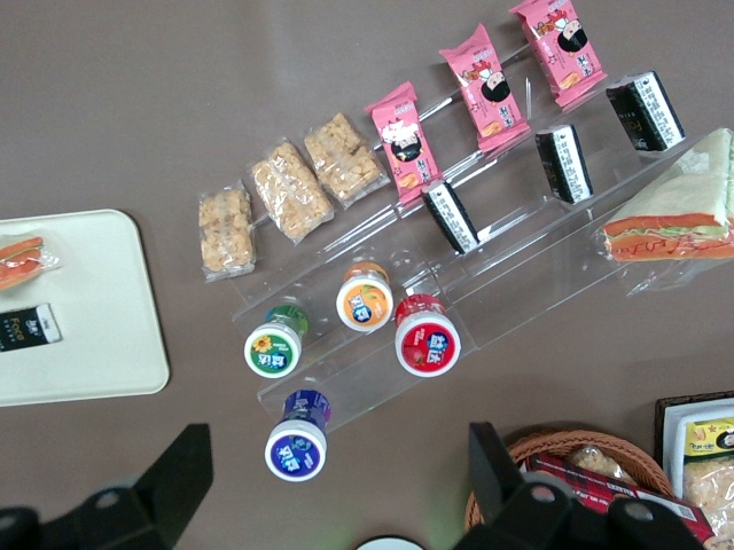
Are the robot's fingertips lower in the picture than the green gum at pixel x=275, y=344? yes
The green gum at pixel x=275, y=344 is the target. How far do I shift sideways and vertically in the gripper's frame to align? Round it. left 9 cm and down 5 cm
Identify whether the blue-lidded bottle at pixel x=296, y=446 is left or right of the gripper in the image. left
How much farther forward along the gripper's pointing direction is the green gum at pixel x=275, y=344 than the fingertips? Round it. roughly 28 cm
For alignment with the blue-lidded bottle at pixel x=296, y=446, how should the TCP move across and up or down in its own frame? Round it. left 6 cm and down 13 cm
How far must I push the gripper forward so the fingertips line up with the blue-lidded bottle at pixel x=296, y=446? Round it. roughly 23 cm
